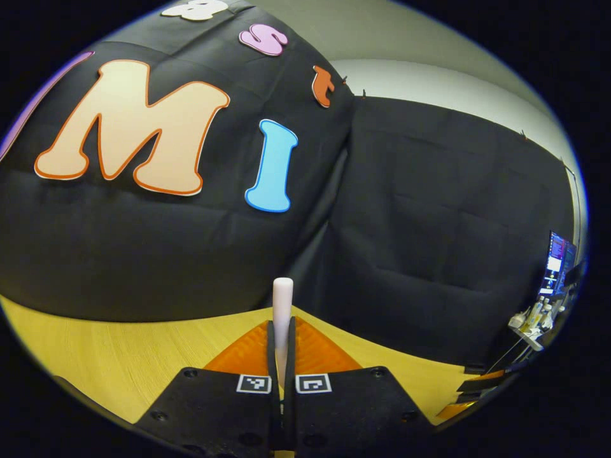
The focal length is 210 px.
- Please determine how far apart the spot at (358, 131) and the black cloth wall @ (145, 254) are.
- 86.5 cm
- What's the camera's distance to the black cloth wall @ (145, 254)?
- 29.1 cm
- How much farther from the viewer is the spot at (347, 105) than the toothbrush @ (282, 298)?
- 61.7 cm
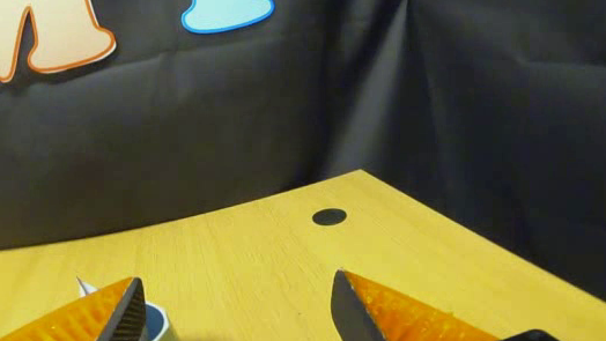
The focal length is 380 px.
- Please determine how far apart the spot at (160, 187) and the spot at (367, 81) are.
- 47.4 cm
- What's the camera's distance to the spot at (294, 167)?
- 73.1 cm
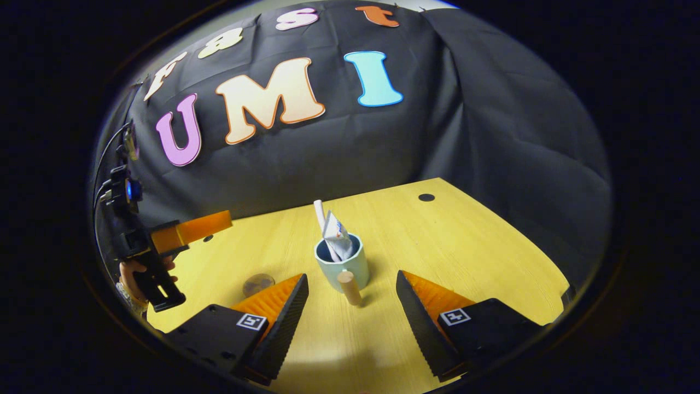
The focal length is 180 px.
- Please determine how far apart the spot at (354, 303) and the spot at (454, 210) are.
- 39.2 cm
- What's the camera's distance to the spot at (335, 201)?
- 65.5 cm
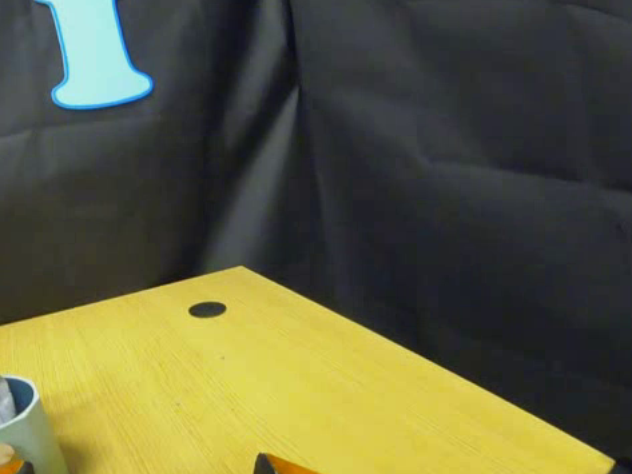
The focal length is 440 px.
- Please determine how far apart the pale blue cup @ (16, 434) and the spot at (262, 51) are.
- 83.3 cm
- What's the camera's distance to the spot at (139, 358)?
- 44.9 cm
